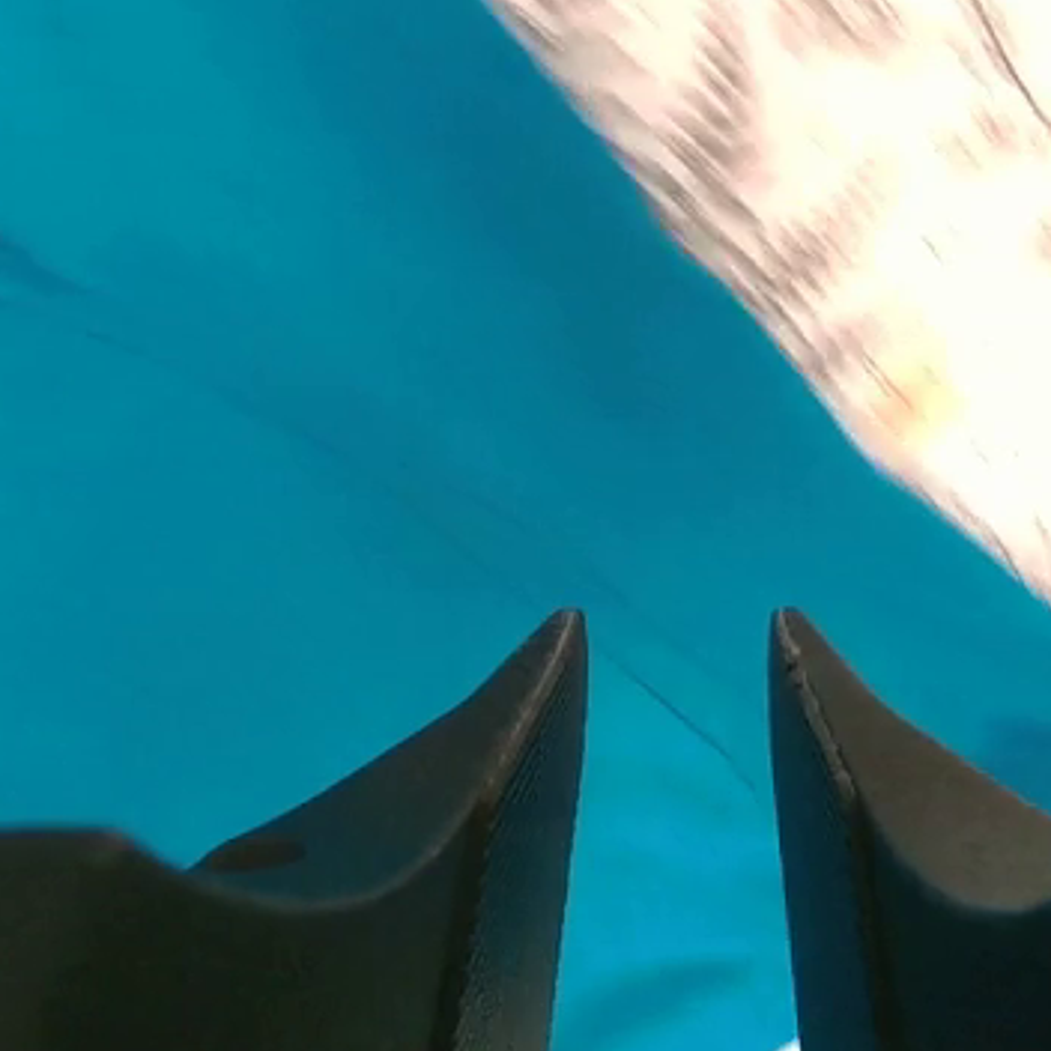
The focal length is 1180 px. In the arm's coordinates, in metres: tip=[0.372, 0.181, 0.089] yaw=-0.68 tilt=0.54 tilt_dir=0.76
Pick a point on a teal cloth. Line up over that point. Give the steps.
Teal cloth: pixel (216, 350)
Going straight down, the gripper lands at: (650, 455)
Error right in the image ≈ -0.076 m
Error up in the image ≈ 0.022 m
Image right, in the arm's axes = (cos(yaw), sin(yaw)) = (cos(-0.68), sin(-0.68)) = (0.778, -0.629)
Image up, in the arm's axes = (-sin(yaw), cos(yaw)) = (0.629, 0.778)
Move = error right × image right + error up × image up = -0.076 × (0.778, -0.629) + 0.022 × (0.629, 0.778) = (-0.045, 0.065) m
Goal = tip + move = (0.372, 0.181) + (-0.045, 0.065) = (0.327, 0.246) m
Length of the move = √((-0.045)² + 0.065²) = 0.079 m
Lined up to begin with (within 0.02 m)? 0.079 ≥ 0.02, so no
